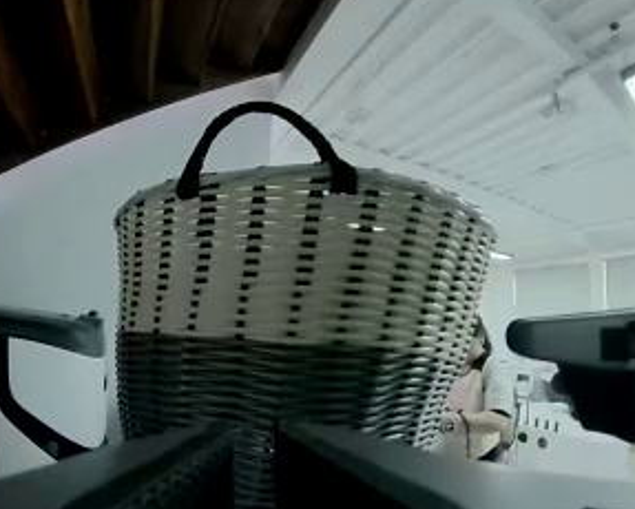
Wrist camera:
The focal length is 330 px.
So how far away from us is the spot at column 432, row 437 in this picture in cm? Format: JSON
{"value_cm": 31.9}
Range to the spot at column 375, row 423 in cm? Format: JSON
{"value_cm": 25.7}
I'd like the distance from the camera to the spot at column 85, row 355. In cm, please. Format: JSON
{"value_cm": 84.8}
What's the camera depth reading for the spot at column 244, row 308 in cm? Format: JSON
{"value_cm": 23.8}
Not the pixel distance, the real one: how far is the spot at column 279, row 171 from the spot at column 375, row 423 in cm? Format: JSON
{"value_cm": 21.2}
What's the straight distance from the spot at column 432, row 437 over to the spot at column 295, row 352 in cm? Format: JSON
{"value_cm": 19.7}
